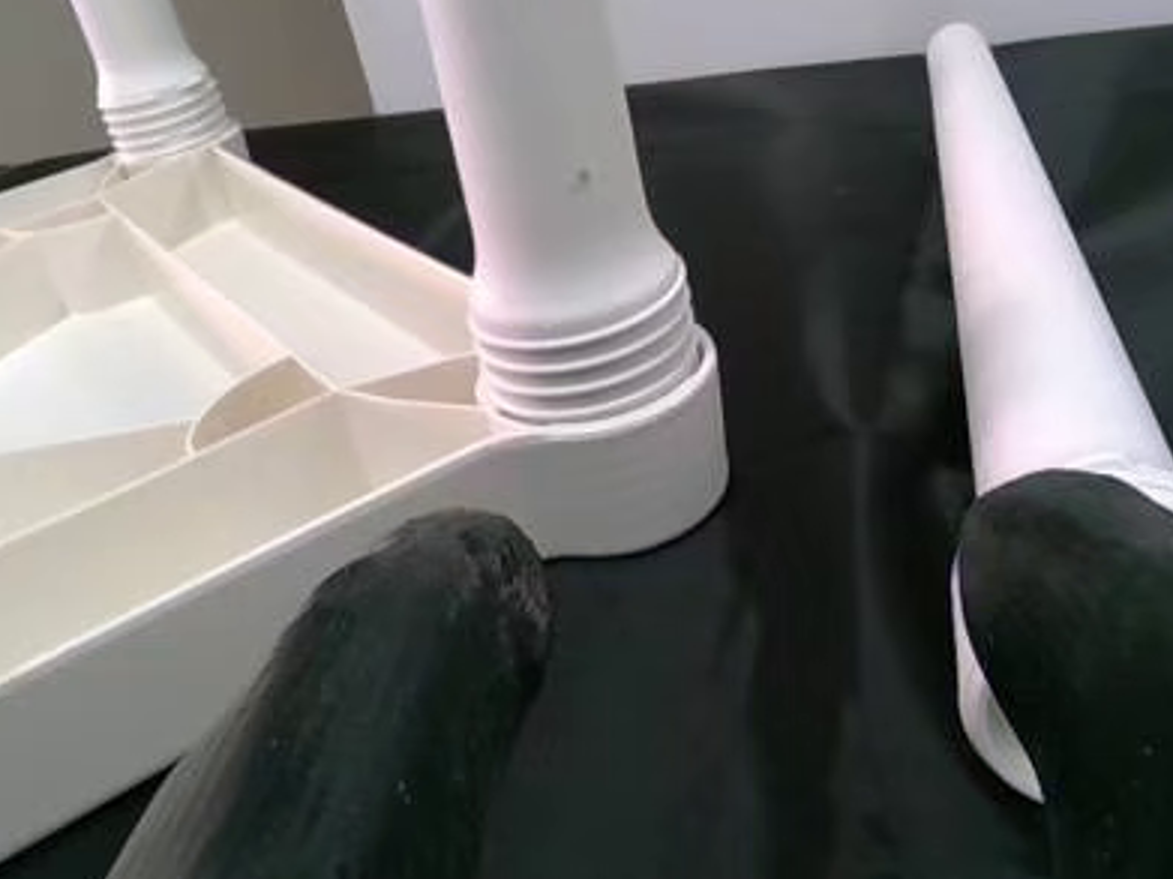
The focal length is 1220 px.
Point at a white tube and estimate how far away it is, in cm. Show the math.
Pixel: (580, 295)
Edge pixels: (438, 80), (612, 48)
Apparent size = sqrt((612 - 438)^2 + (80 - 48)^2) = 177 px
Actual size ≈ 3.2 cm
Distance = focal length * actual size / apparent size = 1220 * 3.2 / 177 = 22.1 cm
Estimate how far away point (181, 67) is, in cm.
46.6
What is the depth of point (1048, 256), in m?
0.260
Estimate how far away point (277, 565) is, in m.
0.214
